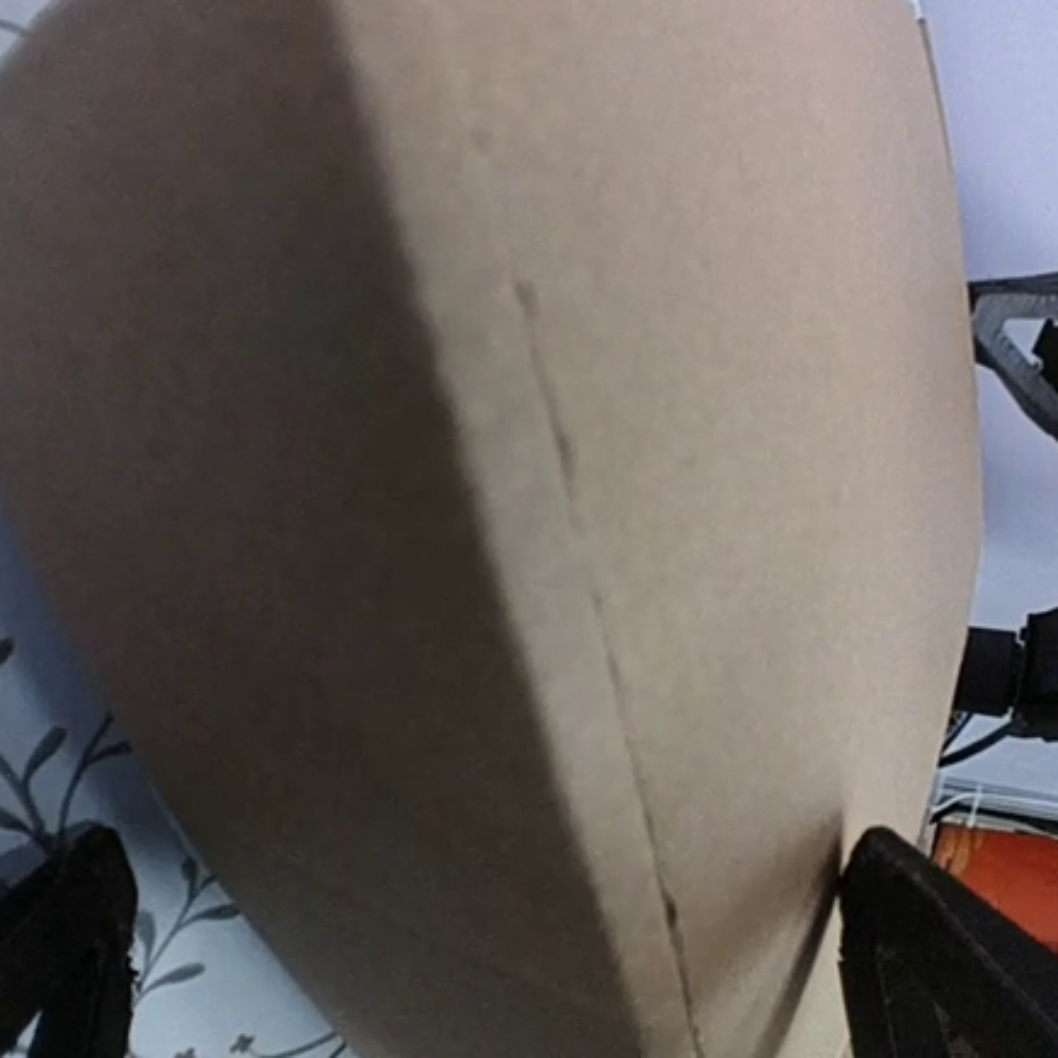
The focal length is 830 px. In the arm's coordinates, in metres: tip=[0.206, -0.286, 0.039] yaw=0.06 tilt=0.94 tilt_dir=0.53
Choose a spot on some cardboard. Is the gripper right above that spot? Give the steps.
Cardboard: pixel (440, 292)
Where the gripper would land: (487, 892)
Gap right in the image ≈ -0.040 m
Gap up in the image ≈ 0.064 m
Image right, in the arm's axes = (cos(yaw), sin(yaw)) = (cos(0.06), sin(0.06)) = (0.998, 0.060)
Image up, in the arm's axes = (-sin(yaw), cos(yaw)) = (-0.060, 0.998)
Move = gap right * image right + gap up * image up = -0.040 * (0.998, 0.060) + 0.064 * (-0.060, 0.998) = (-0.044, 0.061) m
New position = tip + move = (0.206, -0.286) + (-0.044, 0.061) = (0.162, -0.225) m
Length of the move = sqrt((-0.044)^2 + 0.061^2) = 0.075 m
Lined up (within 0.02 m)? 0.075 >= 0.02, so no
